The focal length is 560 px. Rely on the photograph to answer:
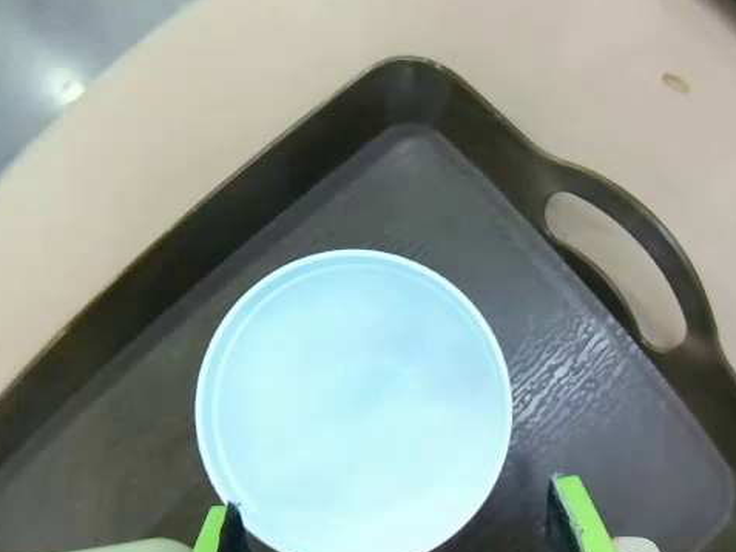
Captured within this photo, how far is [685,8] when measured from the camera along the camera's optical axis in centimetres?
26.7

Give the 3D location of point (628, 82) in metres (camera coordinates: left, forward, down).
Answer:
(-0.138, 0.263, -0.103)

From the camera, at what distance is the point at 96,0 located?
5.297ft

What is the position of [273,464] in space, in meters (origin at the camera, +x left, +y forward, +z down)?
(0.035, 0.197, 0.069)

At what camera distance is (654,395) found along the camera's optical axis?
22.5 cm

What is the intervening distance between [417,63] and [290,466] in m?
0.187

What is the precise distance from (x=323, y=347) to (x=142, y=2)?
177.8cm

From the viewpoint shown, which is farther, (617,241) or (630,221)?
(617,241)

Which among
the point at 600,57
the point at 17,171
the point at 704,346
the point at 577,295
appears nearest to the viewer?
the point at 704,346

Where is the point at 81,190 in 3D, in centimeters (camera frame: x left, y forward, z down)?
(17.4, 30.9, -5.4)

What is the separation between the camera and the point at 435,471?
0.185m

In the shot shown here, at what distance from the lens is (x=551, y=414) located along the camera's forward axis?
23.2cm

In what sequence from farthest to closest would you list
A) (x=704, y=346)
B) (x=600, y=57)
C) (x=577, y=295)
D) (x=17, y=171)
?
1. (x=17, y=171)
2. (x=600, y=57)
3. (x=577, y=295)
4. (x=704, y=346)

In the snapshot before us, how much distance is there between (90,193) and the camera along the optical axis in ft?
1.007

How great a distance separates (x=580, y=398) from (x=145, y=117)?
0.284 m

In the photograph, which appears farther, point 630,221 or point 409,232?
point 409,232

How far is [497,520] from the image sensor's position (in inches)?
8.87

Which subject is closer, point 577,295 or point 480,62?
point 577,295

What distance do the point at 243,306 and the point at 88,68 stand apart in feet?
5.598

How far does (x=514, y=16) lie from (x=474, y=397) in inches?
8.43

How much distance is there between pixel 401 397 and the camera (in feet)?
0.639

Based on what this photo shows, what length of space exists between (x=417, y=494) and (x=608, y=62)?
0.236 meters

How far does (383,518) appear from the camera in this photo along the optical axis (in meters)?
0.184
